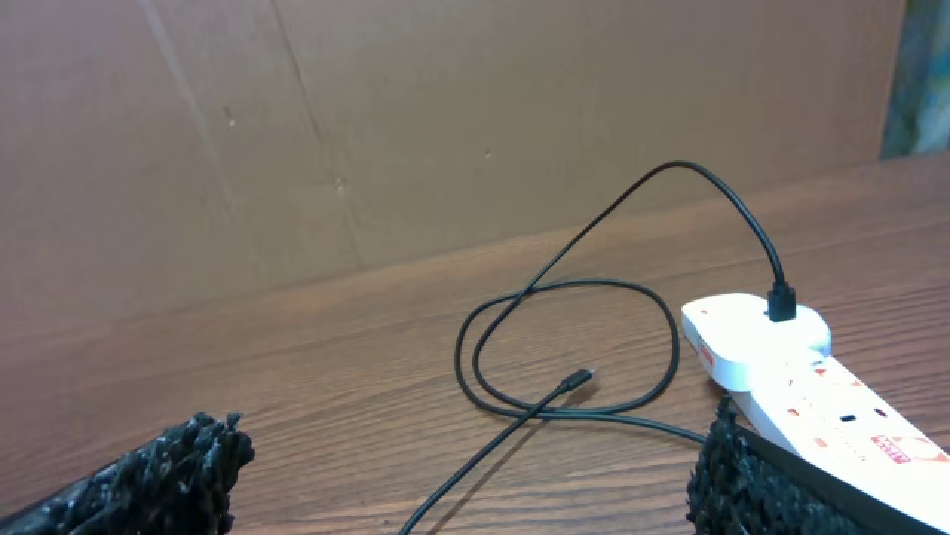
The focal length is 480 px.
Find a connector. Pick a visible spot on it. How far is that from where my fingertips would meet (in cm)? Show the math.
Where the fingertips would meet: pixel (469, 442), depth ≈ 9.5 cm
Connector: pixel (783, 292), depth ≈ 28.1 cm
Ahead = object depth − fingertip depth = 28.1 − 9.5 = 18.6 cm
Right of the fingertips ≈ 18.4 cm
Down from the fingertips ≈ -1.9 cm
Distance = √(ahead² + right² + down²) = √(18.6² + 18.4² + (-1.9)²) = 26.2 cm
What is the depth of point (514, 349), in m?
0.421
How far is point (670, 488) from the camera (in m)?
0.272
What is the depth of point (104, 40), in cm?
54.0
